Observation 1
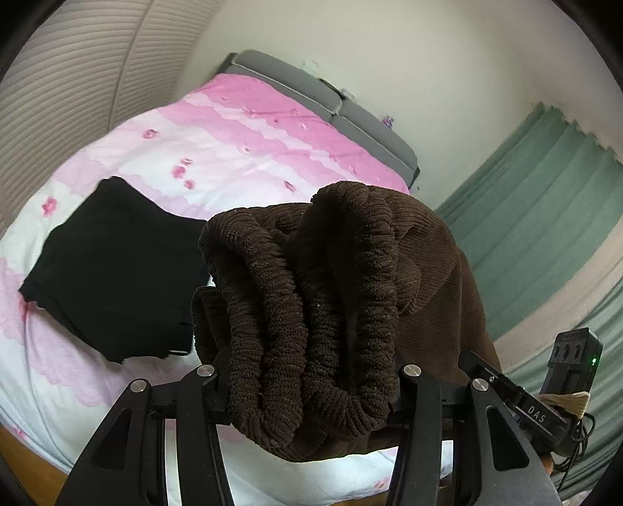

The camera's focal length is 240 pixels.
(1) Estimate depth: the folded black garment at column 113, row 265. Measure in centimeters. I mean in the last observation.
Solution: 29.4
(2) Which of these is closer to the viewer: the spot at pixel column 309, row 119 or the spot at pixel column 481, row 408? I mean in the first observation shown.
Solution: spot at pixel column 481, row 408
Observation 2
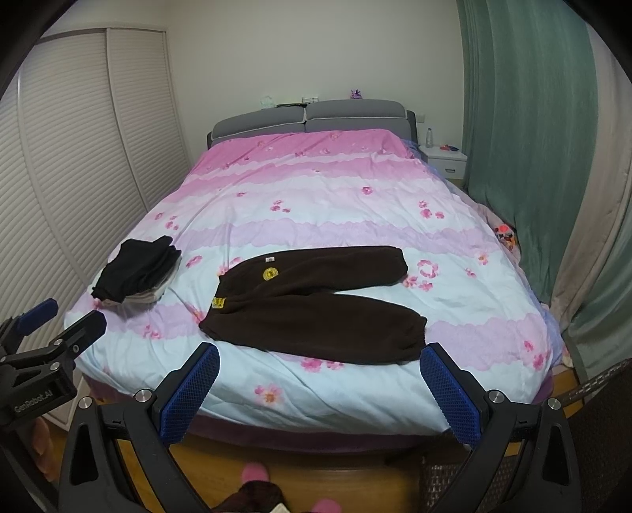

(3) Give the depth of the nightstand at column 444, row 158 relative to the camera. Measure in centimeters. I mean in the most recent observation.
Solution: 178.9
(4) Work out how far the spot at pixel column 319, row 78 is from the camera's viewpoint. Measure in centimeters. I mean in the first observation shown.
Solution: 151.2
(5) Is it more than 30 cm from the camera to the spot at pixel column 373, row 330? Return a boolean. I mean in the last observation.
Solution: true
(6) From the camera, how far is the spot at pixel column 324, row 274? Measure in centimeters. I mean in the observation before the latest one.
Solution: 8.7
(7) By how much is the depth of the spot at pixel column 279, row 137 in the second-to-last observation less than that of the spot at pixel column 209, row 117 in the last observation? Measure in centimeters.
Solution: 89.5
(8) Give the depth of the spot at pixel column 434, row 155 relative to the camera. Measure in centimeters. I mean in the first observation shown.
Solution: 192.0
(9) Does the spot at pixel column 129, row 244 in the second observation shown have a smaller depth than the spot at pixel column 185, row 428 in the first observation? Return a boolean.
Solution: false
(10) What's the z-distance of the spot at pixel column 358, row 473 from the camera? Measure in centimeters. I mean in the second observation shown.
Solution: 68.2
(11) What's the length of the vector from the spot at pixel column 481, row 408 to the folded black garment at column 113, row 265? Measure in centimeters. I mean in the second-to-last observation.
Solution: 44.8
